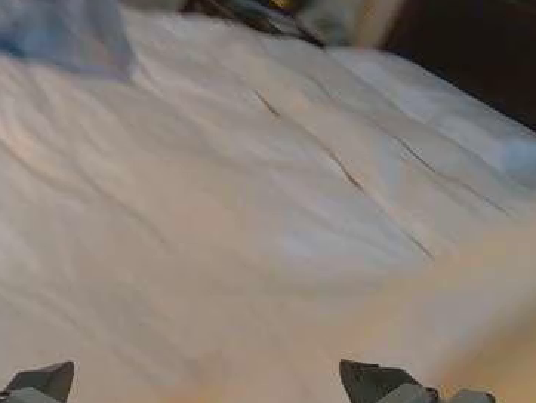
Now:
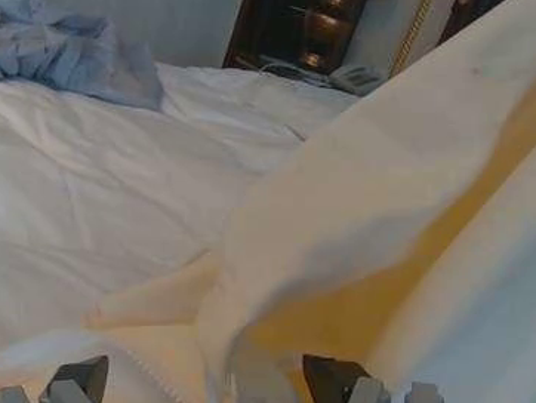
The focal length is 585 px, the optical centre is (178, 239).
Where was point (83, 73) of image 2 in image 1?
[50, 43]
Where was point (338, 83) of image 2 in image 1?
[306, 30]
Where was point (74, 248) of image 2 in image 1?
[58, 280]
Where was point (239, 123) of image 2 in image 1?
[208, 93]
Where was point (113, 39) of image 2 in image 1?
[81, 1]
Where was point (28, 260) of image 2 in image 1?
[14, 301]
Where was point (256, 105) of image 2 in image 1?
[225, 66]
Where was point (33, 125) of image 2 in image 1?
[3, 116]
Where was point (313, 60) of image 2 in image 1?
out of view
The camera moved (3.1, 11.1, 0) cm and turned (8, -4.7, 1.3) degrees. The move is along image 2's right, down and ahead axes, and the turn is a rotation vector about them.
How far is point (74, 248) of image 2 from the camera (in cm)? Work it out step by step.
Match in image 1: (58, 280)
Lens distortion: small
Corrected for the turn = (58, 280) rotated by (-8, 4.7, -1.3) degrees = (107, 365)
Parallax in y = 365 - 248 = 117 px
Pixels from centre = 365 - 239 = 126 px
Depth = (focal length × move down - pixels from centre × move ahead) / parallax = (585 × 11.1 - 126 × 0) / 117 = (6493.5 - 0) / 117 = 6493.5 / 117 = 55.5 cm
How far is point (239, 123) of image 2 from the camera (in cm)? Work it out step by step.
Match in image 1: (208, 93)
Lens distortion: small
Corrected for the turn = (208, 93) rotated by (-8, 4.7, -1.3) degrees = (253, 176)
Parallax in y = 176 - 123 = 53 px
Pixels from centre = 176 - 239 = -63 px
Depth = (focal length × move down - pixels from centre × move ahead) / parallax = (585 × 11.1 - (-63) × 0) / 53 = (6493.5 - 0) / 53 = 6493.5 / 53 = 122.5 cm
